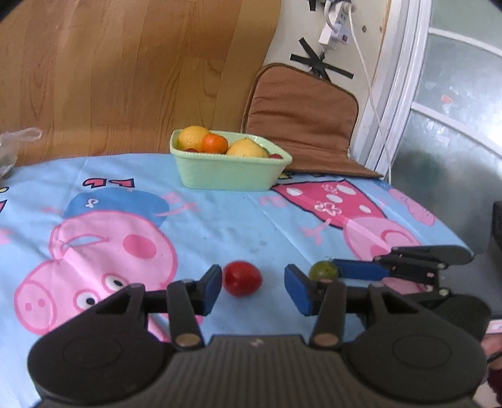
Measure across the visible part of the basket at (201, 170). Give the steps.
Real span: about 15.2 cm
Opposite edges: (174, 157), (288, 164)
Apparent span = sqrt((288 - 174)^2 + (164 - 157)^2) = 114 px
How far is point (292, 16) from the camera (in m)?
0.39
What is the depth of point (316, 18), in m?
0.41
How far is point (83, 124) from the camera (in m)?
0.34
